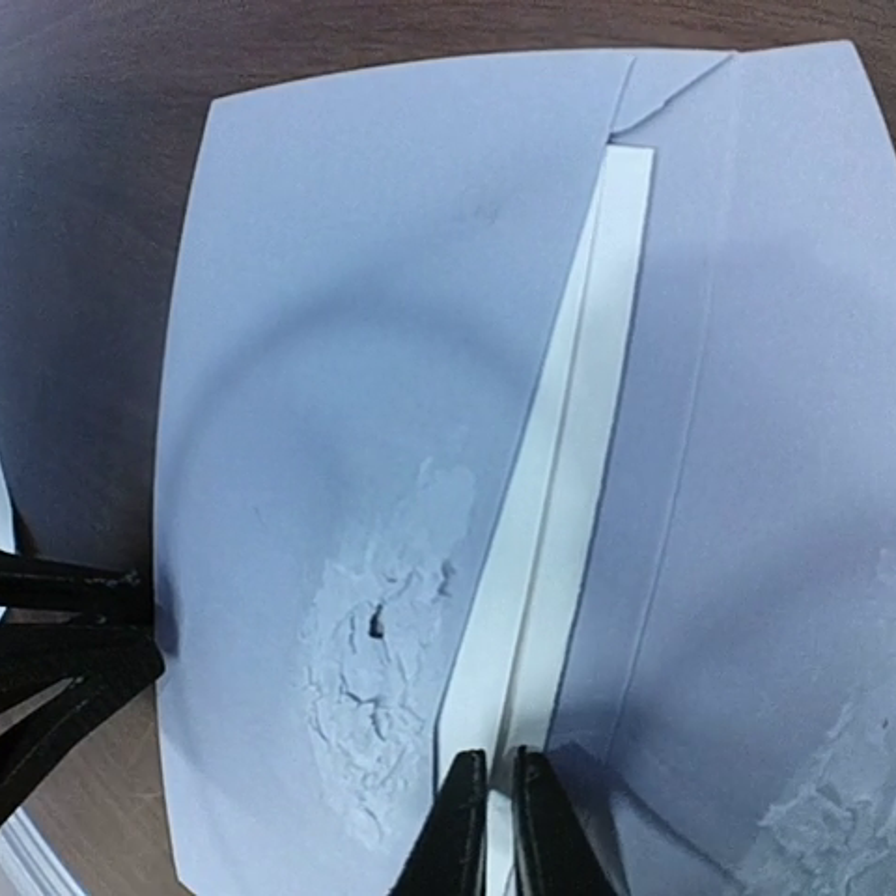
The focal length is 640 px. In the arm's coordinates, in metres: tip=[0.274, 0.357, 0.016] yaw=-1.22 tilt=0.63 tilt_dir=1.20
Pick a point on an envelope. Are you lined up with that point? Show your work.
Envelope: pixel (751, 728)
Where the gripper would land if it went straight down: (499, 783)
Error right in the picture ≈ 0.038 m
Error up in the picture ≈ 0.014 m
Picture right, in the arm's axes = (cos(yaw), sin(yaw)) = (cos(-1.22), sin(-1.22)) = (0.344, -0.939)
Picture up, in the arm's axes = (-sin(yaw), cos(yaw)) = (0.939, 0.344)
Move = error right × picture right + error up × picture up = 0.038 × (0.344, -0.939) + 0.014 × (0.939, 0.344) = (0.026, -0.031) m
Target = tip + move = (0.274, 0.357) + (0.026, -0.031) = (0.300, 0.326) m
Distance to move = √(0.026² + (-0.031)²) = 0.040 m
Lined up (within 0.02 m)? 0.040 ≥ 0.02, so no
